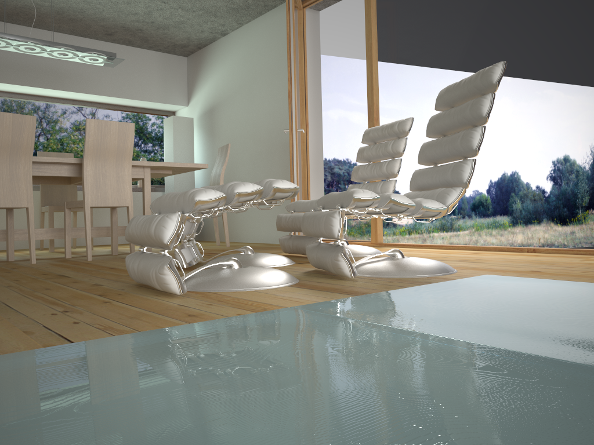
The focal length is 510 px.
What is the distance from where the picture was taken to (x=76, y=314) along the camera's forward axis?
60.9 inches

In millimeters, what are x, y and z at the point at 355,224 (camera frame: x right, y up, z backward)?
(2262, -677, -19955)

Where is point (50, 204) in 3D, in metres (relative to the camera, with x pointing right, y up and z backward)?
(-2.52, 0.02, -5.25)

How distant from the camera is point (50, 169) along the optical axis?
12.6 ft

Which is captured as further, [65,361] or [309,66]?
[309,66]

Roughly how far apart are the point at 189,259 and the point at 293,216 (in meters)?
0.90

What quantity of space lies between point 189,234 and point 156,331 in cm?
171

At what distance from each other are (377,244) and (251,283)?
259 cm

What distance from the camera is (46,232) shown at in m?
4.24

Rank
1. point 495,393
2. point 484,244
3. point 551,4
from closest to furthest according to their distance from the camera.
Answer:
point 495,393, point 551,4, point 484,244

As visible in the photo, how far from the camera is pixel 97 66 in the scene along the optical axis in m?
6.13

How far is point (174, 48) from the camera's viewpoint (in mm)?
6532

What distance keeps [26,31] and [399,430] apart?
630 cm

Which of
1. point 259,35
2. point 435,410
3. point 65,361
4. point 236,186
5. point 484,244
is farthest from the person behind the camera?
point 259,35

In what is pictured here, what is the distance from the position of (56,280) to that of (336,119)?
17851mm

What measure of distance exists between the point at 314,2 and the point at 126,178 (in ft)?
8.63

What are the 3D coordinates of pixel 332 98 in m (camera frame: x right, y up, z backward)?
(1.34, 4.15, -19.68)

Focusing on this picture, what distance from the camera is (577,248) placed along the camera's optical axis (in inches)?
125

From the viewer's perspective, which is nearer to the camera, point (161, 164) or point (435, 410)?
point (435, 410)

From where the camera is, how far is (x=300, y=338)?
117cm

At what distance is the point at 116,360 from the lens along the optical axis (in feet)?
3.36

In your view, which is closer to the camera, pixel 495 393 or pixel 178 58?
pixel 495 393

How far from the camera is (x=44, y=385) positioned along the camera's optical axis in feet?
2.87
